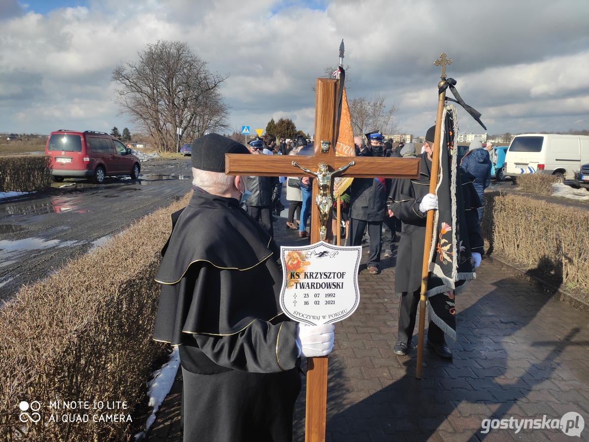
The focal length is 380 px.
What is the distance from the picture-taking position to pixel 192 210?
162 centimetres

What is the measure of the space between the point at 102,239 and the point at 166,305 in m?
7.17

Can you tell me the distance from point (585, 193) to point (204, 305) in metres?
19.4

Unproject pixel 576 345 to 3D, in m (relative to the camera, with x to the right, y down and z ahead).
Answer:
(3.08, 1.36, 4.10)

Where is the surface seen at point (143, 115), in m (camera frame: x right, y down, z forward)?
(-18.95, -13.30, 47.16)

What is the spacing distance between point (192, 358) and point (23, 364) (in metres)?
0.78

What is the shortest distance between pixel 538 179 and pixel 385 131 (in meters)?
9.54

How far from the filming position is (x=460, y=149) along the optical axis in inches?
254

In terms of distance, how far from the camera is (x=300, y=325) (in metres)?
1.48

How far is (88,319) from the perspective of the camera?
2.06 m

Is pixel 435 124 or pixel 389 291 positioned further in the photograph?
pixel 389 291

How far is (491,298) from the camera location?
547cm

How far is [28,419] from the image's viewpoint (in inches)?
64.8

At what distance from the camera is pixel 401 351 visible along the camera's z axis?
380cm

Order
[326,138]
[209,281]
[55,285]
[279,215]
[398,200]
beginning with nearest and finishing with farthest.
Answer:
[209,281] → [326,138] → [55,285] → [398,200] → [279,215]

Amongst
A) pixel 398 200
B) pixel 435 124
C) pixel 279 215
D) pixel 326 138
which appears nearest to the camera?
pixel 326 138

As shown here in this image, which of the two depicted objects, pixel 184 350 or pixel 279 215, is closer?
pixel 184 350

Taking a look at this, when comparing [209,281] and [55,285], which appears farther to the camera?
[55,285]

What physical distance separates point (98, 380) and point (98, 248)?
1.81 metres

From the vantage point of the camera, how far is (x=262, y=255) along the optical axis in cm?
156

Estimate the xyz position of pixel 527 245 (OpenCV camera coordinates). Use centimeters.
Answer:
(404, 42, 650)

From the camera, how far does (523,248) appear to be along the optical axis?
21.7ft

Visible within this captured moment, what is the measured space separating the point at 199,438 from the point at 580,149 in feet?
71.6
